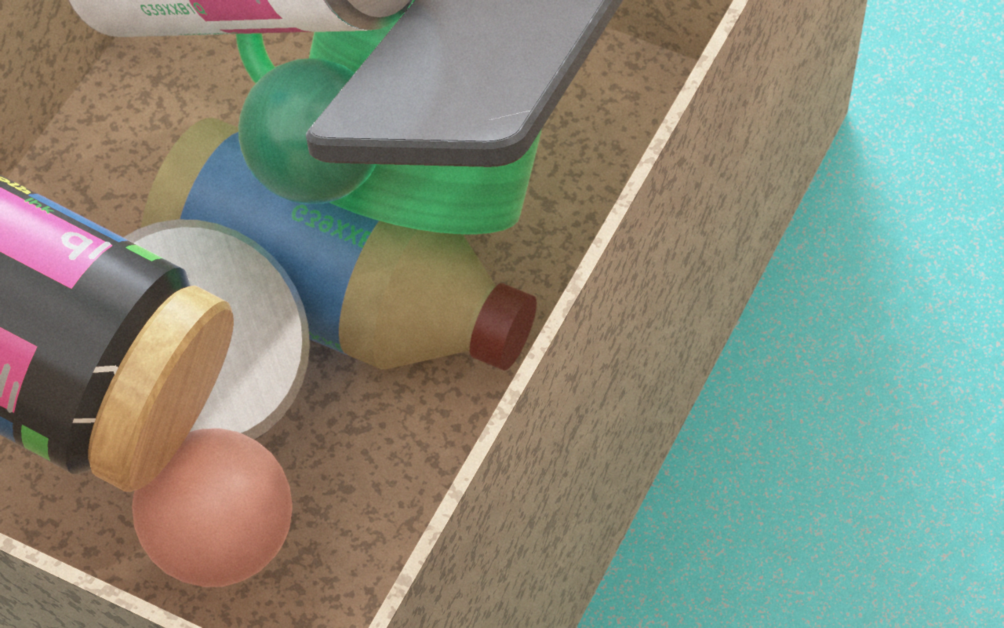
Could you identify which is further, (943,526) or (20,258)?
(943,526)

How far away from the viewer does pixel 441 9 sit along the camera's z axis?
727mm

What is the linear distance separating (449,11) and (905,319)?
0.810 ft

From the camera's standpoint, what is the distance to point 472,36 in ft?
2.310

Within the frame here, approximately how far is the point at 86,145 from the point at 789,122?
29.7 centimetres

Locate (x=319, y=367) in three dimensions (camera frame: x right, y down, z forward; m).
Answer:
(-0.070, 0.021, 0.856)

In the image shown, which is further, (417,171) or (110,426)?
(417,171)

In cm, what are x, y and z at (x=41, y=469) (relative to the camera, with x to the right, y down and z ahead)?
(-17.3, 5.8, 83.4)

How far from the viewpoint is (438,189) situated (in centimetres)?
78.9

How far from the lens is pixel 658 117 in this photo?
0.920 metres

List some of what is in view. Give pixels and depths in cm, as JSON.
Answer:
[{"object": "ball", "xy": [214, 509], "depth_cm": 72.6}, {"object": "bottle", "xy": [349, 263], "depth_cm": 80.9}]

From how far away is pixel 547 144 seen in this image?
91.3cm

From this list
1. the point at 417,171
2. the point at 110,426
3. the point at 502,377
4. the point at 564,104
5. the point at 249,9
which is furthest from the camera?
the point at 564,104

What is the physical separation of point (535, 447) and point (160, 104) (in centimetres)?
35.5

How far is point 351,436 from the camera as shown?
0.839m

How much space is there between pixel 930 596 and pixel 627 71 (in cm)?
26.4

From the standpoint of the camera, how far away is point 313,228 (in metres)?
0.815

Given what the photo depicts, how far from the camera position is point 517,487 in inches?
24.86
